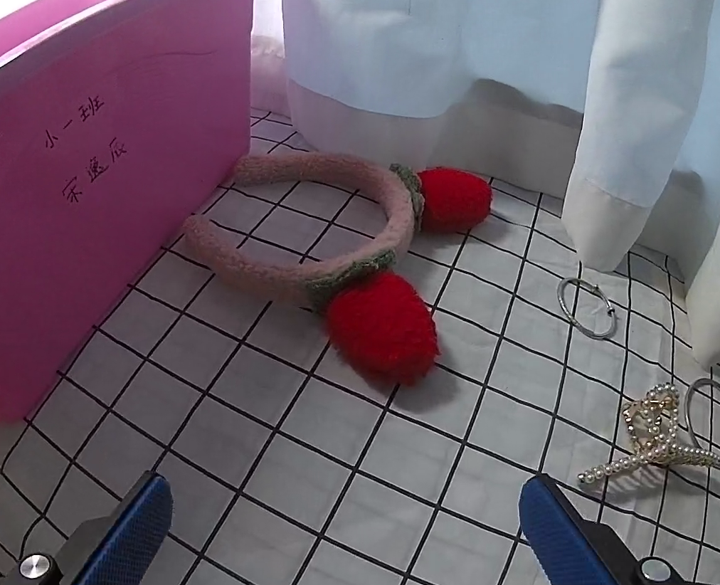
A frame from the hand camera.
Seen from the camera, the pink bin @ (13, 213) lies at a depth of 15.3 cm.
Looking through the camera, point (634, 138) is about 24.0 cm away.
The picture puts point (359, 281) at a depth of 24.5 cm.
